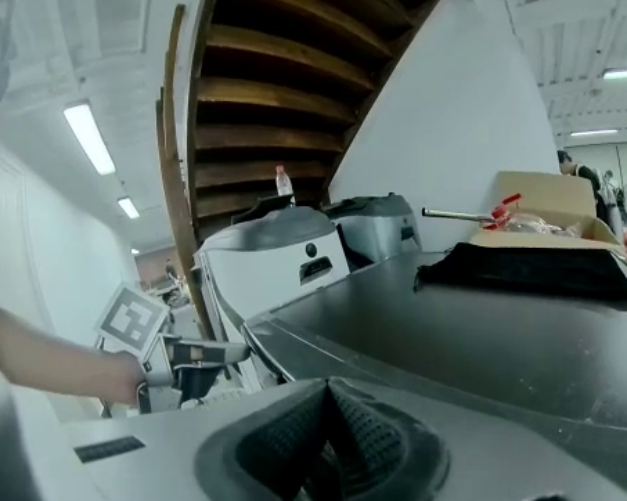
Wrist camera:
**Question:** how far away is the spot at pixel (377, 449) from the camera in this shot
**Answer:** Approximately 6.0 cm.

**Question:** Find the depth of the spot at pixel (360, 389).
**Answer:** Approximately 8.4 cm.

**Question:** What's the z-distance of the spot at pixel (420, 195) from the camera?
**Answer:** Approximately 138.3 cm.

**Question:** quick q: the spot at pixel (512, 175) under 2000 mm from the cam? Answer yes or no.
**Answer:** Yes.

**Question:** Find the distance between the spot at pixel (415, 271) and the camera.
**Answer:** Approximately 42.0 cm.

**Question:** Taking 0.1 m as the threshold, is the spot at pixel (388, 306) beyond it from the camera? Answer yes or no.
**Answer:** Yes.

